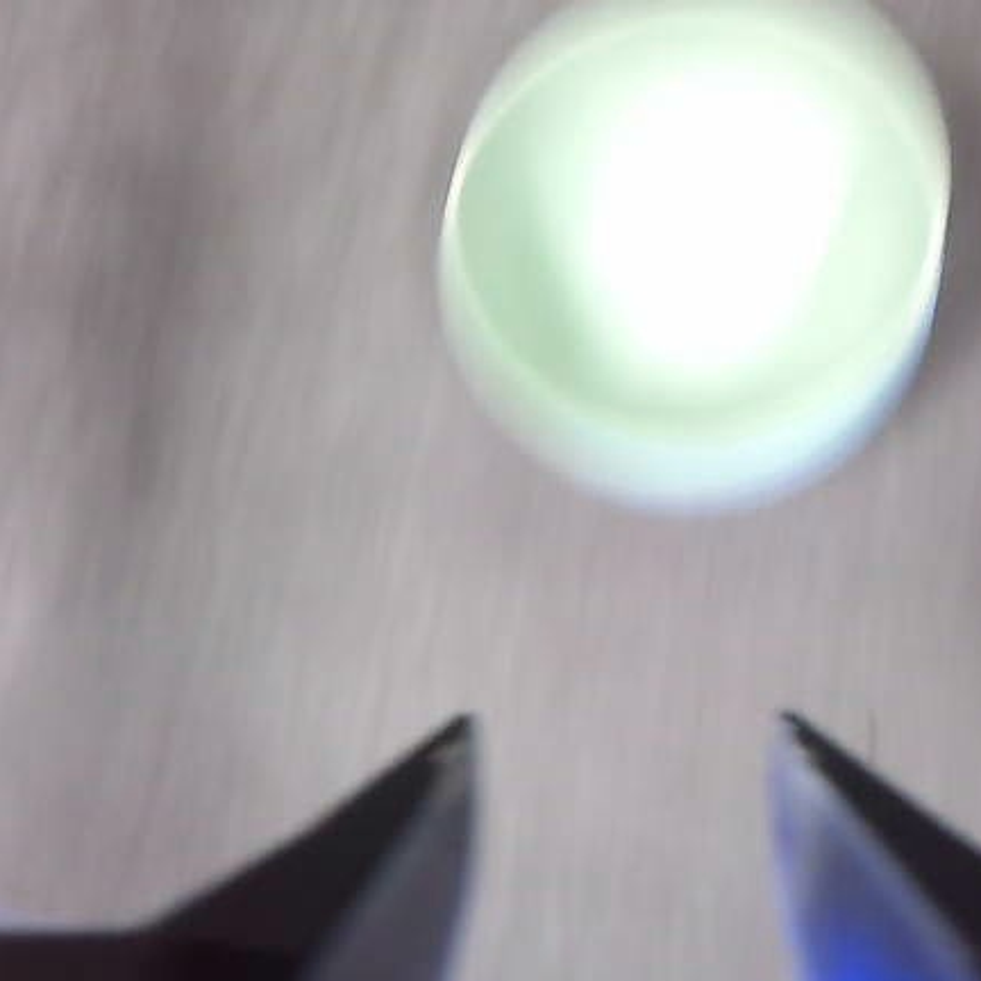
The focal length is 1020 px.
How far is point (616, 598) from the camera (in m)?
0.352
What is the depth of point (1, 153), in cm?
46.8
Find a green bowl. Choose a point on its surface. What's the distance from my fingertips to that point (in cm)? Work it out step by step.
Where the fingertips would meet: pixel (628, 739), depth: about 13.4 cm
Green bowl: pixel (693, 237), depth: about 33.8 cm
Ahead = object depth - fingertip depth = 33.8 - 13.4 = 20.4 cm
Right of the fingertips: about 2.2 cm
Down from the fingertips: about -12.7 cm
Straight-line distance = sqrt(ahead^2 + right^2 + down^2) = sqrt(20.4^2 + 2.2^2 + (-12.7)^2) = 24.1 cm
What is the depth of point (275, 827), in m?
0.369
